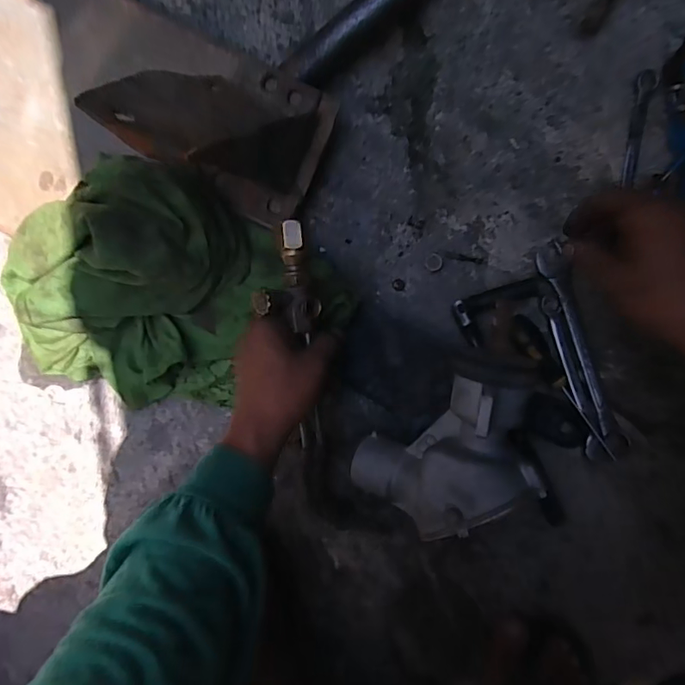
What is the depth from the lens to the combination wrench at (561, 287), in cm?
46.5
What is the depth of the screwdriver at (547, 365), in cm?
45.3
